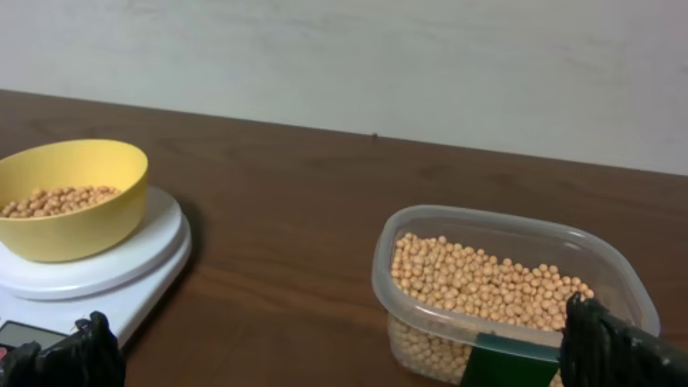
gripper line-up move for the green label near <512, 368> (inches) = 4.0 to the right, 4.7 down
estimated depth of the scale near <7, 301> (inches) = 11.6
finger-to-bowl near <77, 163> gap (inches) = 13.6
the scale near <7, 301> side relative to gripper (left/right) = left
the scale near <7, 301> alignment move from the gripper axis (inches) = 8.6 to the left, 4.6 down
